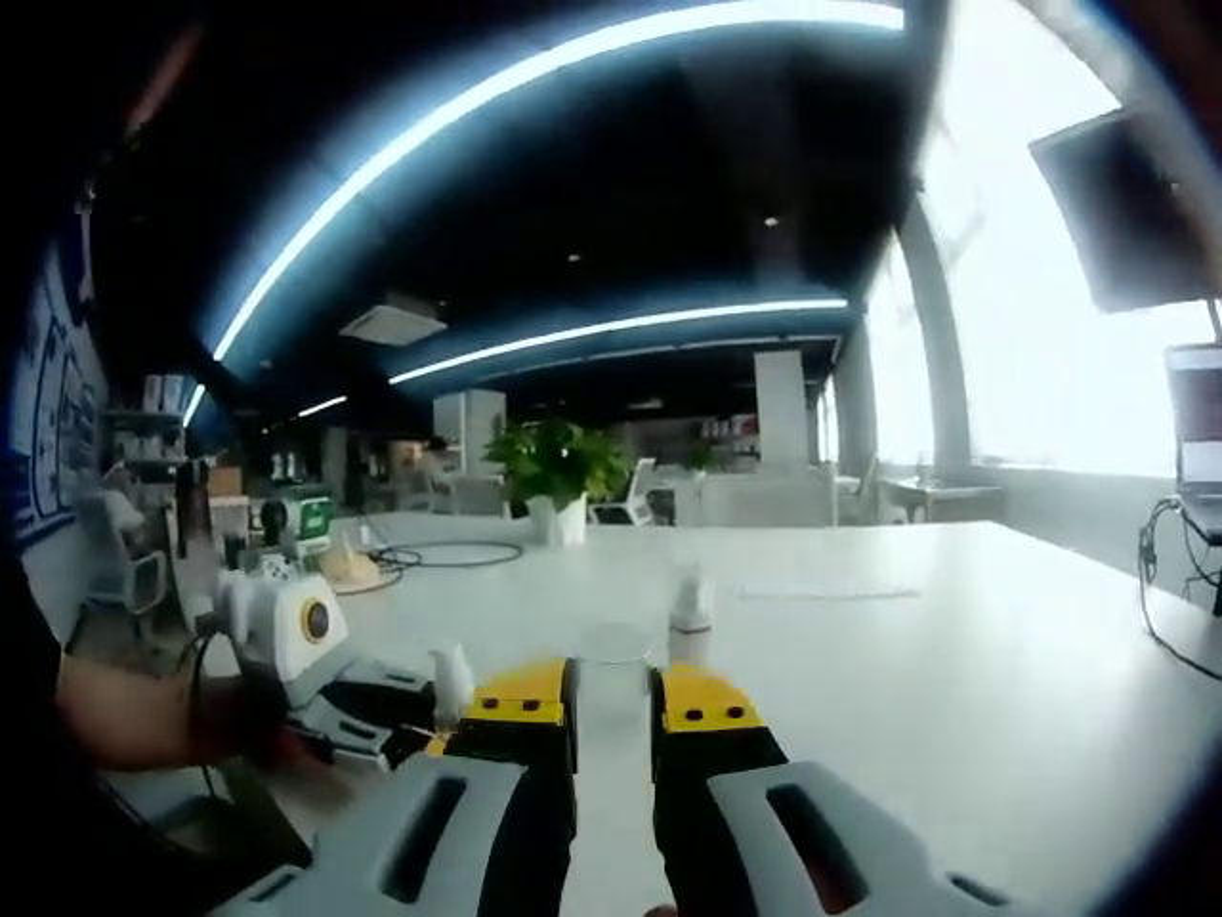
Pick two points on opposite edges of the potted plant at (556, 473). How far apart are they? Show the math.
Actual span ≈ 25.8 cm
Edge pixels: (522, 501), (605, 434)
Span in pixels = sqrt((605 - 522)^2 + (501 - 434)^2) = 107 px
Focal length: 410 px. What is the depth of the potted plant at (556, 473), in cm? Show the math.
Depth = focal length * actual span / span in pixels = 410 * 25.8 / 107 = 98.9 cm
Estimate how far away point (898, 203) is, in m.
1.976
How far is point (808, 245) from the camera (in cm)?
280.1
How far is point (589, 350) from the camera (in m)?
4.872
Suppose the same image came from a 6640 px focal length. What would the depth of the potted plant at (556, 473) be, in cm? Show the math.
Depth = focal length * actual span / span in pixels = 6640 * 25.8 / 107 = 1601.0 cm
